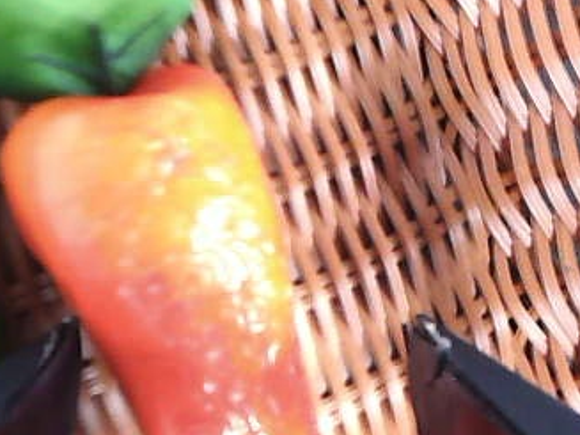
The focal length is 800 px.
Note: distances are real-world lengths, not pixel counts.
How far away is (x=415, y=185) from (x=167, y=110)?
70 millimetres

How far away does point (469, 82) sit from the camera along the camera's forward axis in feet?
0.53

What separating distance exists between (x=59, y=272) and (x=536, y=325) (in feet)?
0.33

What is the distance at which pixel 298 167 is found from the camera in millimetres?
162

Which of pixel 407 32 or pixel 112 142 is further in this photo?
pixel 407 32

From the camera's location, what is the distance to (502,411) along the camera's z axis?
0.09 m

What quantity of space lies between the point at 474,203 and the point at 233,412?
74mm

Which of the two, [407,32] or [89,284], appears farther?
[407,32]

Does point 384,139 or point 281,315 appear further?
point 384,139

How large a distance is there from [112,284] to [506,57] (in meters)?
0.09

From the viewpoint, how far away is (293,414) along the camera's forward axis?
121 millimetres

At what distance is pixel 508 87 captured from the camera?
0.15 meters

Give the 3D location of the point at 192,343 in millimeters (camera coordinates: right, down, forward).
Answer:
(-14, 18, 112)

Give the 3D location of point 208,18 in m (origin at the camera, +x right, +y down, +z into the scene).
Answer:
(-0.016, -0.040, 0.158)

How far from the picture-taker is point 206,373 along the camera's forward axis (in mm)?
114

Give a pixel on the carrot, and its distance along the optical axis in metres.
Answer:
[187,304], 0.111 metres

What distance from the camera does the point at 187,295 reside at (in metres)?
0.11

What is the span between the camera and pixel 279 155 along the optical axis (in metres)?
0.16
